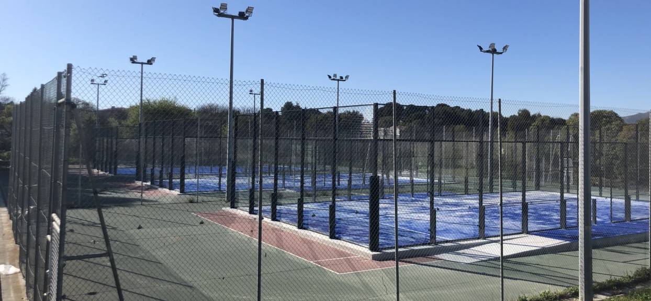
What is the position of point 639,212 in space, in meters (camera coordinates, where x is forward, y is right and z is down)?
(16.14, 10.67, 2.12)

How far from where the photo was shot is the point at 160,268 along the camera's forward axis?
816 centimetres

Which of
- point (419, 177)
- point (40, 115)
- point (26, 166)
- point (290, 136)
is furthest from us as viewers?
point (419, 177)

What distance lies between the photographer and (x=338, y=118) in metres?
15.3

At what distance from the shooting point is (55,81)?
4883 mm

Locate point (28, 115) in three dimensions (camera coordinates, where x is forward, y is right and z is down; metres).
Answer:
(7.57, -4.74, -0.56)

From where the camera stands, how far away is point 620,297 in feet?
22.0

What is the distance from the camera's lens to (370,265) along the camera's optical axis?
8.59 meters

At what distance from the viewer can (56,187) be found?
457 centimetres

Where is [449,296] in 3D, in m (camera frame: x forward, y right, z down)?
(6.91, 1.81, 2.12)

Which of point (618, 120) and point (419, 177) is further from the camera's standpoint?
point (419, 177)

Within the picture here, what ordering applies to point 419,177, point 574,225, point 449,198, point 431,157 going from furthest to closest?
point 419,177 → point 449,198 → point 574,225 → point 431,157

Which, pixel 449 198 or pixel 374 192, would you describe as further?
pixel 449 198

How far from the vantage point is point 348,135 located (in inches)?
601

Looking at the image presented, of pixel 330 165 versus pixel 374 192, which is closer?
pixel 374 192

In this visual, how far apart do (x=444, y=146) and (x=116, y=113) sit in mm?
17333

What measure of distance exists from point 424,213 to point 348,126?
391 cm

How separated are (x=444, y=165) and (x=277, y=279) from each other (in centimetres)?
1756

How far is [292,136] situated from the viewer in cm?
1798

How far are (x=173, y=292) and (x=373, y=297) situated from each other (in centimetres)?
286

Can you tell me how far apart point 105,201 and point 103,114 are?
450 inches

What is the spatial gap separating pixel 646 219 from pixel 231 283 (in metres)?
13.0

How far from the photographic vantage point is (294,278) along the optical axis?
7711mm
